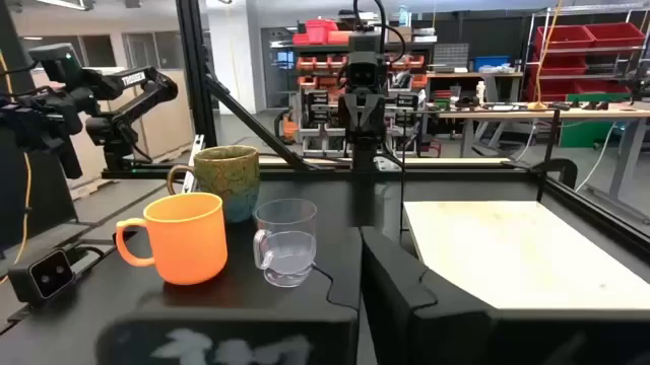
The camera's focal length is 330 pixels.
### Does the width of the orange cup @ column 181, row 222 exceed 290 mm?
No.

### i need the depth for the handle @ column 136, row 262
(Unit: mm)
Approx. 383 mm.

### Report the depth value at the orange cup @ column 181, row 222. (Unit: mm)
Approx. 349 mm.

